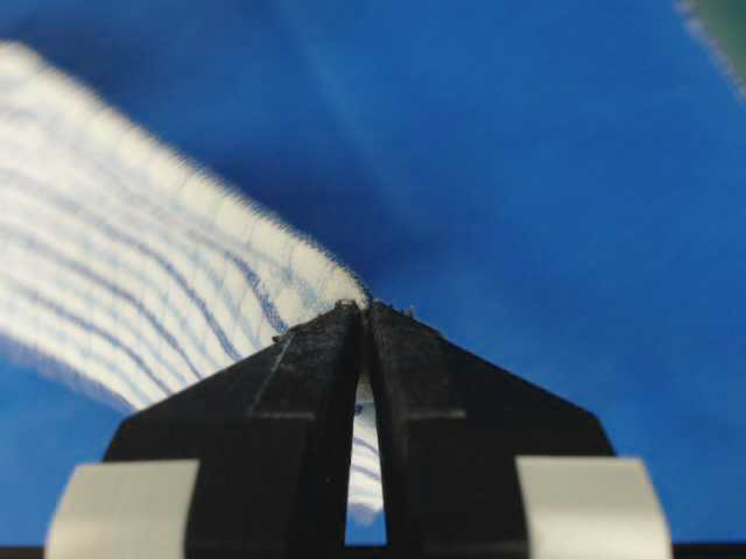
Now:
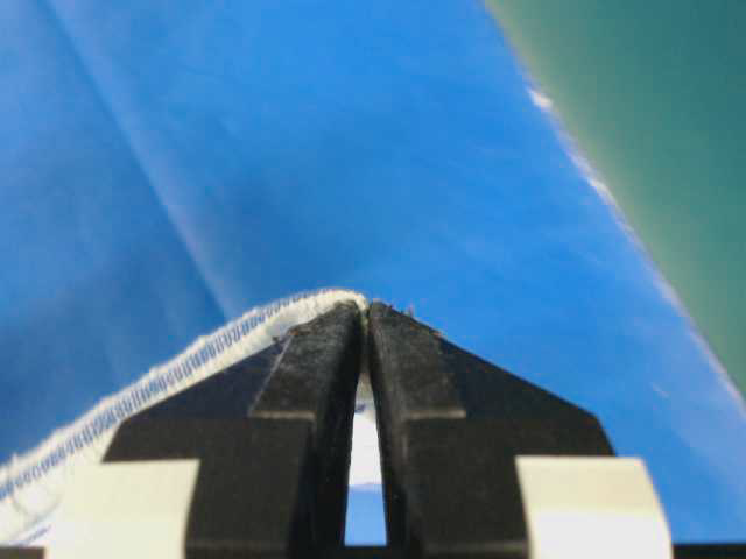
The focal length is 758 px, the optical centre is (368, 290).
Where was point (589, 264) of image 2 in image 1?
[701, 127]
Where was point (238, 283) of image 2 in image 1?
[380, 144]
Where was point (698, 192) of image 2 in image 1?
out of view
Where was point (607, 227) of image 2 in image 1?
[718, 94]
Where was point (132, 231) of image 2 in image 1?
[287, 100]
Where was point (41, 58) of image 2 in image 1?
out of view
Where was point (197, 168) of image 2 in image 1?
[341, 47]
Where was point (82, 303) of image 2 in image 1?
[247, 160]
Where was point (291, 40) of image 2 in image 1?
out of view
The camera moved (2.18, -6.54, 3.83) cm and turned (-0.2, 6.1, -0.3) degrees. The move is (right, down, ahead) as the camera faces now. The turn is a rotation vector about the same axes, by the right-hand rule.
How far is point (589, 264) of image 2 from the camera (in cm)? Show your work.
Same point in image 1: (701, 127)
Lens distortion: small
Without the rotation = (701, 127) rotated by (0.2, -6.1, 0.3) degrees = (610, 132)
Shift in y = 132 - 264 = -132 px
Pixels from centre = 132 - 290 = -158 px
Depth = (focal length * move down - pixels from centre * move ahead) / shift = (758 * (-6.54) - (-158) * 3.83) / (-132) = (-4957.32 - (-605.14)) / (-132) = -4352.18 / (-132) = 33.0 cm
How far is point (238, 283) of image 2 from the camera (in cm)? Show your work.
Same point in image 1: (380, 144)
Lens distortion: small
Without the rotation = (380, 144) rotated by (0.2, -6.1, 0.3) degrees = (300, 141)
Shift in y = 141 - 283 = -142 px
Pixels from centre = 141 - 290 = -149 px
Depth = (focal length * move down - pixels from centre * move ahead) / shift = (758 * (-6.54) - (-149) * 3.83) / (-142) = (-4957.32 - (-570.67)) / (-142) = -4386.65 / (-142) = 30.9 cm
